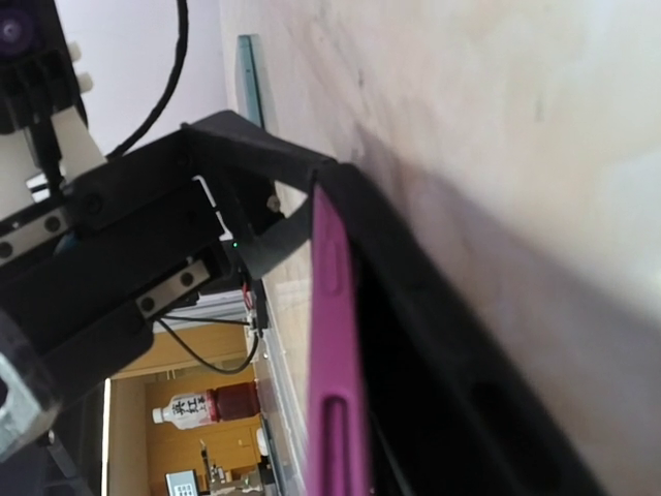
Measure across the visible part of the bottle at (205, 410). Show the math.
True size ≈ 6.7 cm
Edges: (202, 392), (208, 424)
Size in pixels = √((208 − 202)² + (424 − 392)²) = 33 px
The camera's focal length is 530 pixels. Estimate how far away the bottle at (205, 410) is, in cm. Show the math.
Depth = focal length × true size ÷ size in pixels = 530 × 6.7 ÷ 33 = 107.6 cm
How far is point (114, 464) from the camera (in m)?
5.445
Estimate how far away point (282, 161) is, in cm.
16.0
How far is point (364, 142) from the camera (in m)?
0.135
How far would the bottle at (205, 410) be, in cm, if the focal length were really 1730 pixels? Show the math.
Depth = focal length × true size ÷ size in pixels = 1730 × 6.7 ÷ 33 = 351.2 cm
